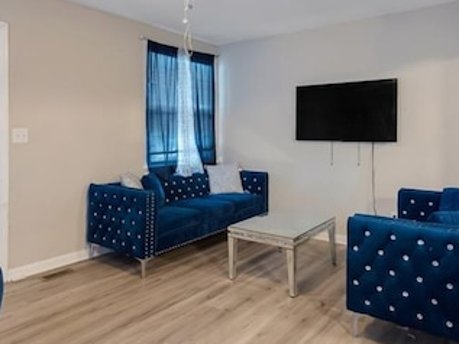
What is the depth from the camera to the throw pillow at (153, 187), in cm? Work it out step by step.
Edge pixels: (143, 175), (165, 203)
True size across the line of sight ≈ 38.4 cm
Size in the image = sqrt((165 - 143)^2 + (203 - 175)^2) = 36 px
Focal length ≈ 380 px
Distance = focal length * true size / size in the image = 380 * 38.4 / 36 = 405.3 cm
